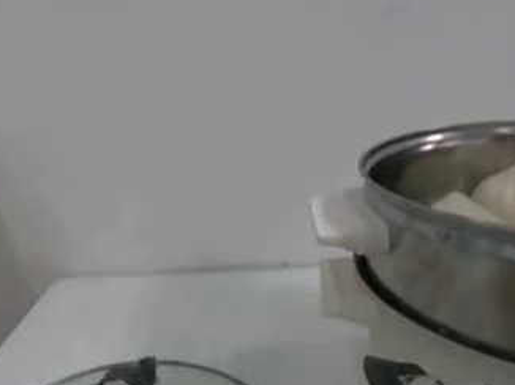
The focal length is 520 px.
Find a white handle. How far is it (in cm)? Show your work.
Location: (349, 228)
Edge pixels: (314, 230), (379, 218)
Apparent size = √((379 - 314)² + (230 - 218)²) = 66 px
Actual size ≈ 4.2 cm
Distance from the camera = focal length · actual size / apparent size = 520 · 4.2 / 66 = 33.1 cm
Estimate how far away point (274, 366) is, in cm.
52.1
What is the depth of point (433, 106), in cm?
63.4
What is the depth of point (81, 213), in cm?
71.8
